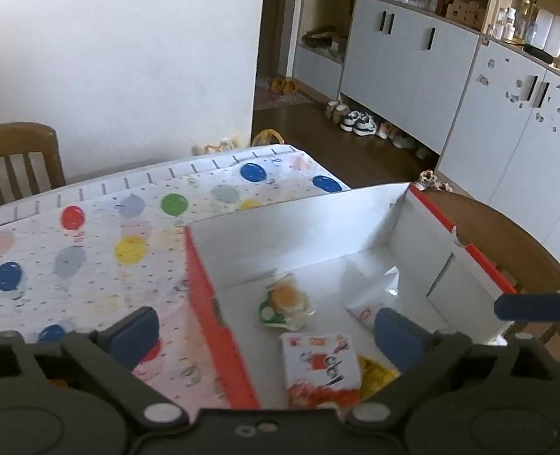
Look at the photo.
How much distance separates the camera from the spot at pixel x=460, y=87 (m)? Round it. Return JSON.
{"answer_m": 1.7}
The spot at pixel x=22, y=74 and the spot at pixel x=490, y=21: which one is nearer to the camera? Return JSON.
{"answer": "spot at pixel x=22, y=74"}
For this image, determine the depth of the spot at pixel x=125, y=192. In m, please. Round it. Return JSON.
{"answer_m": 0.5}
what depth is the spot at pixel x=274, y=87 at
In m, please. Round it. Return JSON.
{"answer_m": 2.8}
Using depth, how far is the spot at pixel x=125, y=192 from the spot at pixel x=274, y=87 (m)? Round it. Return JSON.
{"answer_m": 2.6}
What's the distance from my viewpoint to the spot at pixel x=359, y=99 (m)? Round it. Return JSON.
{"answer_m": 2.4}
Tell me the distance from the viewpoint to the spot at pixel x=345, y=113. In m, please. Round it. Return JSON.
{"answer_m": 2.4}
